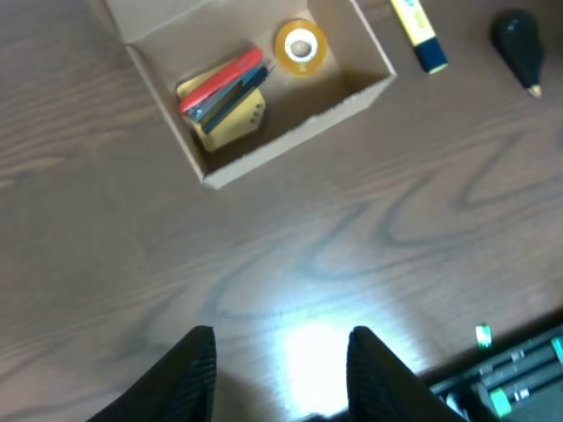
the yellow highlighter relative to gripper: right by 171 mm, up by 35 mm and forward by 370 mm
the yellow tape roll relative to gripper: right by 24 mm, up by 58 mm and forward by 378 mm
